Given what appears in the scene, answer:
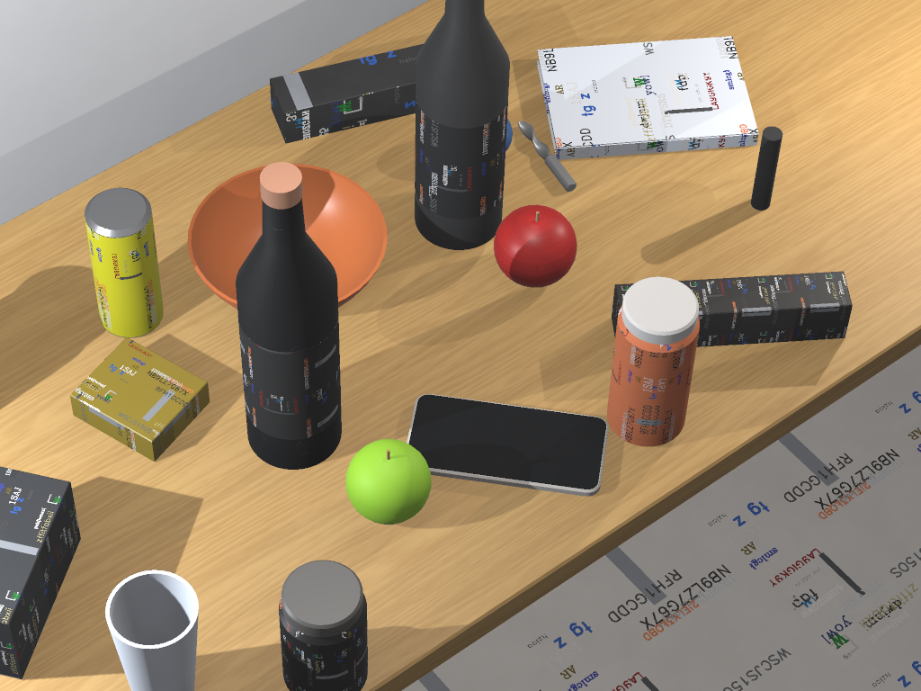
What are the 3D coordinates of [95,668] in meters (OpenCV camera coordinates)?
(-0.273, 0.241, 1.799)

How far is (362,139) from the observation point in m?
2.145

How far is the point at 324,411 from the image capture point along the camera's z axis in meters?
1.875

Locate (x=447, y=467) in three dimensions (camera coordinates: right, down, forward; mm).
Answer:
(-10, 97, 1912)

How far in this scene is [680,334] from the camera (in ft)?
6.001

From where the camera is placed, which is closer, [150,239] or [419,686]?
[150,239]

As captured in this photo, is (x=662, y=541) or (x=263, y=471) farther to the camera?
(x=662, y=541)

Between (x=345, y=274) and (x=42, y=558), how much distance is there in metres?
0.397

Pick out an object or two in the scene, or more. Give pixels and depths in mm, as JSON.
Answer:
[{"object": "can", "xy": [124, 262], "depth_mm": 1918}, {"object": "jar", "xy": [653, 361], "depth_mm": 1846}]

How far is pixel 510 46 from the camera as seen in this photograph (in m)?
2.223

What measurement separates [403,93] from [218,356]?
1.039 ft

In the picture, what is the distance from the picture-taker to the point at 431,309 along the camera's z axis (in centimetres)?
202.4

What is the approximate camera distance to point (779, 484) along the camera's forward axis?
2.750 metres

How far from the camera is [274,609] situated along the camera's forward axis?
1835mm

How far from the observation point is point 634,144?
2.131 m

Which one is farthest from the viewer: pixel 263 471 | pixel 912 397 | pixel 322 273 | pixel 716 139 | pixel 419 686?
pixel 912 397

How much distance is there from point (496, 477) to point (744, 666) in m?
0.784

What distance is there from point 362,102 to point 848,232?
1.450 ft
